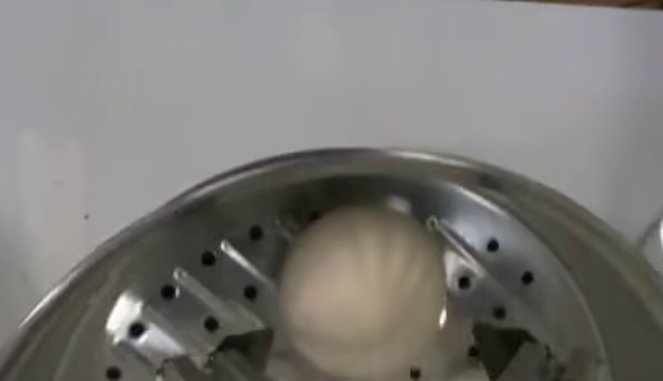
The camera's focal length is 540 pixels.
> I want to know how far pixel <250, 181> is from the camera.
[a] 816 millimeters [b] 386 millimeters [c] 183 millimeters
[c]
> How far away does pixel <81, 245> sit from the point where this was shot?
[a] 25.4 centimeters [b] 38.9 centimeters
[b]
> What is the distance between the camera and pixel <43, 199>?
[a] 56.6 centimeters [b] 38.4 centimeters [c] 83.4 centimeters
[b]
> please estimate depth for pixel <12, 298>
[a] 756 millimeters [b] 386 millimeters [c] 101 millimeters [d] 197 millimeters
[b]
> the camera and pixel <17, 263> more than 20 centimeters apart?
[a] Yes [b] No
[a]
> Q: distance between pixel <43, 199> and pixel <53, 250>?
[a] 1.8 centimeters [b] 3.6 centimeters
[b]
